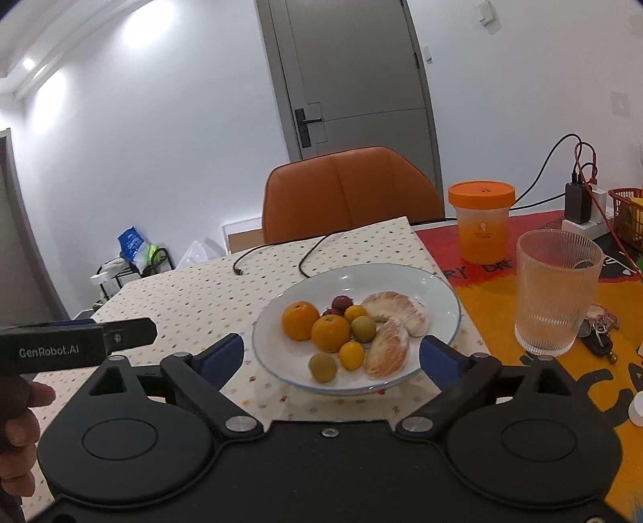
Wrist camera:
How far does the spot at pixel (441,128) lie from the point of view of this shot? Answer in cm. It's 147.0 centimeters away.
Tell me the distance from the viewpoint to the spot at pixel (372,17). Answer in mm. Roughly 1286 millimeters.
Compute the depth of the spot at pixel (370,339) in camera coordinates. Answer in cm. It's 28.3 centimeters away.
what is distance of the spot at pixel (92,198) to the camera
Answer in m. Maybe 1.696 meters.
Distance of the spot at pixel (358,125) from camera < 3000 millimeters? Yes.
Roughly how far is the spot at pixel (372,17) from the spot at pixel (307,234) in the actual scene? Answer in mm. Estimated: 1521 millimeters.
